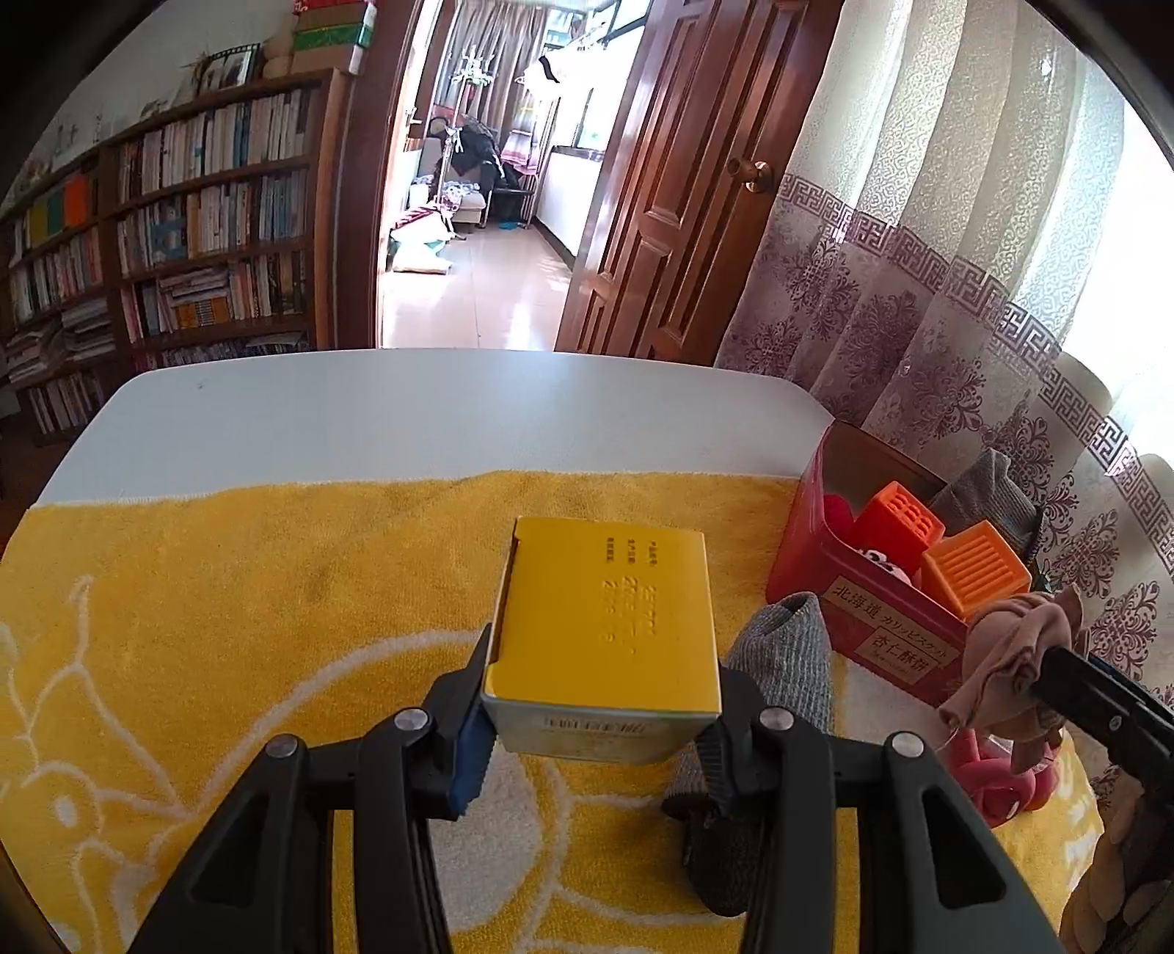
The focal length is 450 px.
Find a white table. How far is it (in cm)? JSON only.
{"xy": [410, 412], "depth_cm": 29.2}
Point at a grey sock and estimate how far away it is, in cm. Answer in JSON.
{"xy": [776, 660], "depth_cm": 14.4}
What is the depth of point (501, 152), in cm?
306.6
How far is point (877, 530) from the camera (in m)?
0.24
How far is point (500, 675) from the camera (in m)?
0.08
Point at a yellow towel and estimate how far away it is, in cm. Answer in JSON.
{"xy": [220, 602], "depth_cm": 15.1}
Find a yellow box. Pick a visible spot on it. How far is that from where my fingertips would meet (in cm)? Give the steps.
Where the fingertips would meet: at (593, 633), depth ≈ 13.1 cm
Yellow box: at (605, 623), depth ≈ 8.2 cm
Forward = object depth − fingertip depth = 8.2 − 13.1 = -4.9 cm
Right of the fingertips ≈ 0.2 cm
Down from the fingertips ≈ -1.5 cm
Total distance = √(forward² + right² + down²) = √((-4.9)² + 0.2² + (-1.5)²) = 5.1 cm
